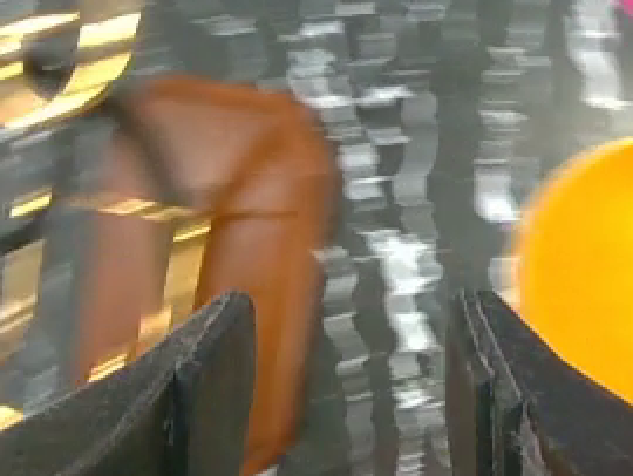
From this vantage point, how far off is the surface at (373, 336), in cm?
47.6

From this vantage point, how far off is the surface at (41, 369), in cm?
57.3

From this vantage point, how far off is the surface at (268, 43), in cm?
49.5

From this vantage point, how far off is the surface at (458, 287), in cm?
45.5

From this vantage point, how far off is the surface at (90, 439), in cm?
8.9

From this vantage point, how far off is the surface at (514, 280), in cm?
44.1

